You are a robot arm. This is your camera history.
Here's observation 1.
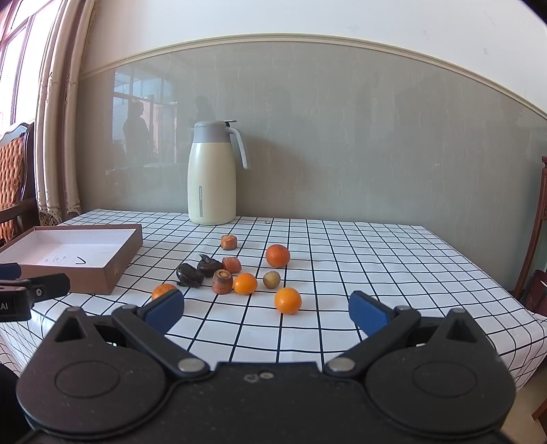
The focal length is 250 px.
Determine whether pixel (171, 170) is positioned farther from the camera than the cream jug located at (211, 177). yes
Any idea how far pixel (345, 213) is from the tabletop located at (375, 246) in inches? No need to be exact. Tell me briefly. Just about 8 inches.
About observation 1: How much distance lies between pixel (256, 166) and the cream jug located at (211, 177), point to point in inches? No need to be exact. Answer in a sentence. It comes to 6 inches.
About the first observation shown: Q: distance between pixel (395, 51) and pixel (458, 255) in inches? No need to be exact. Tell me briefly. roughly 25 inches
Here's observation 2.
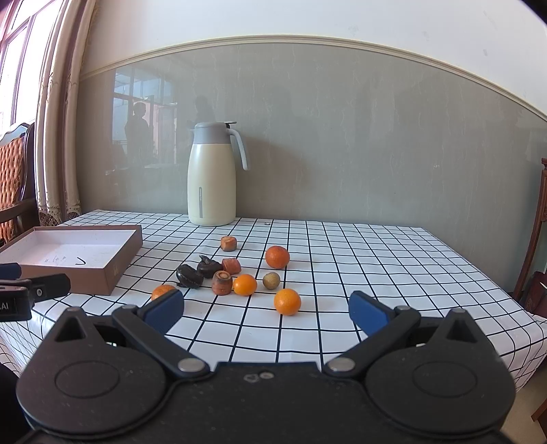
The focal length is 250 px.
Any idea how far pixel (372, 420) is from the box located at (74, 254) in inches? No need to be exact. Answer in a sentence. The distance is about 23 inches.
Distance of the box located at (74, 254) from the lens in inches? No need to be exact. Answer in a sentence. That's 17 inches.
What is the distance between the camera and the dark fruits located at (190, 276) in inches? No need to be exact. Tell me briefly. Looks like 14 inches.
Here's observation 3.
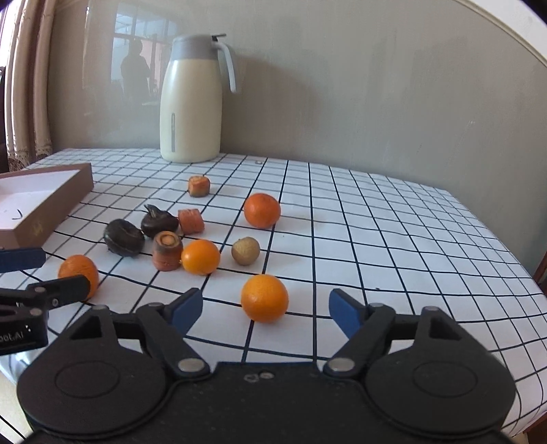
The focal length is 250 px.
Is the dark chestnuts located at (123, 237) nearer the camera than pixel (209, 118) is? yes
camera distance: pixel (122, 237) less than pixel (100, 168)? yes
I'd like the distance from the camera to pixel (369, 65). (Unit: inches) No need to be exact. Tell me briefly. 18 inches.
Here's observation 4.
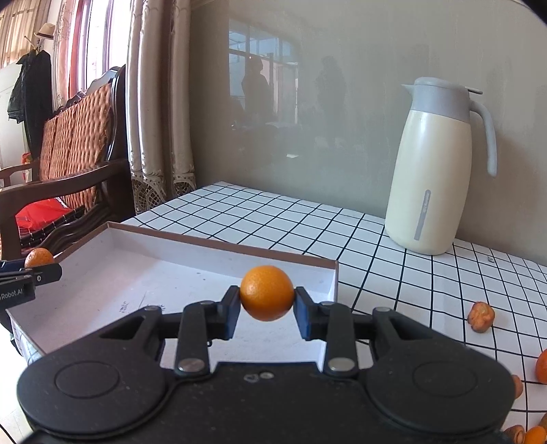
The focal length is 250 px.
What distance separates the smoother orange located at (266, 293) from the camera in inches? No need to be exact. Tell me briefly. About 5 inches.
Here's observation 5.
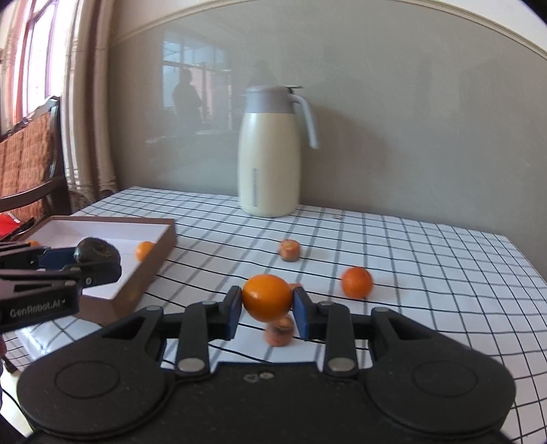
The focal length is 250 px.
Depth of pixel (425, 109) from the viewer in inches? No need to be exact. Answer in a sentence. Its depth is about 18 inches.
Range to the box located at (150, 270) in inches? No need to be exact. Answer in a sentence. I'd say 13 inches.
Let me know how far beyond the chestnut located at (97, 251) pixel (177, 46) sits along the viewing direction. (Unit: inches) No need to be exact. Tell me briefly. About 15 inches.
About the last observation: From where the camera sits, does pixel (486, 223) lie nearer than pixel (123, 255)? no
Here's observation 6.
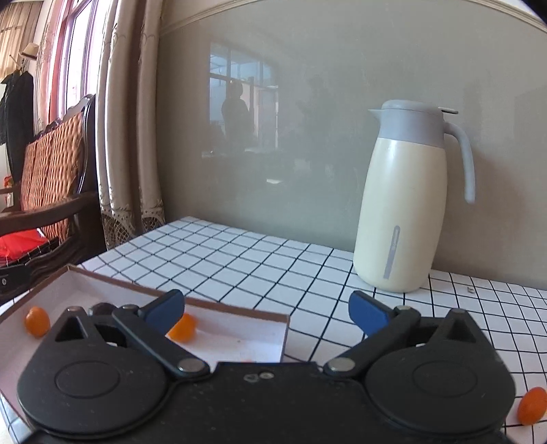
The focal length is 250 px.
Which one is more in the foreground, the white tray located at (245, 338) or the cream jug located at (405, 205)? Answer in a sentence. It looks like the white tray is nearer.
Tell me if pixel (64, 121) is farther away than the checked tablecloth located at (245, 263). yes
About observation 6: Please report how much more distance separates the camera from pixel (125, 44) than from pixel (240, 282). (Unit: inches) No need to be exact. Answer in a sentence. Pixel (125, 44) is 3 inches farther back.
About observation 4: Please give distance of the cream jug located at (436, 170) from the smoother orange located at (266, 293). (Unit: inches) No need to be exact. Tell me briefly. About 13 inches, straight-line.
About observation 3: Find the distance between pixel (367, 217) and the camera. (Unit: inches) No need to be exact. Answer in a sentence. It's about 14 inches away.
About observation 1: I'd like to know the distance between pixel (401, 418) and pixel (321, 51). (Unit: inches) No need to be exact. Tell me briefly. About 32 inches, straight-line.
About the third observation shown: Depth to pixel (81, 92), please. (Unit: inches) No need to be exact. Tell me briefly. Roughly 21 inches from the viewpoint.
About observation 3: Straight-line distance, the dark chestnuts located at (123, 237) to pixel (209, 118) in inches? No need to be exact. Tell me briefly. Roughly 13 inches.
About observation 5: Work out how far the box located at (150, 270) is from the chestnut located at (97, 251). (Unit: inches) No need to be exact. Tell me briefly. Somewhere around 6 inches.
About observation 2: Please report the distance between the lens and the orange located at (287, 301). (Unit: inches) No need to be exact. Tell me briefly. 12 inches, roughly.
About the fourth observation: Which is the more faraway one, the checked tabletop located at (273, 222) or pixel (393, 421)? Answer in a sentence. My answer is the checked tabletop located at (273, 222).
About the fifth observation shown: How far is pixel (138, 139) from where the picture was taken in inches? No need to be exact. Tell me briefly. Approximately 28 inches.
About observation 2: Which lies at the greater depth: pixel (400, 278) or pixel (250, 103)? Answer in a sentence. Pixel (250, 103) is further away.
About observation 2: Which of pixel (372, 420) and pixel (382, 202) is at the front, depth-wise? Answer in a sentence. That would be pixel (372, 420).
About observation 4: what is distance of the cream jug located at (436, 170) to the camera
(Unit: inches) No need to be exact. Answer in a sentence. It's 12 inches away.
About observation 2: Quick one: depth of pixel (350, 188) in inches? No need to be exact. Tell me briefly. Estimated at 29 inches.
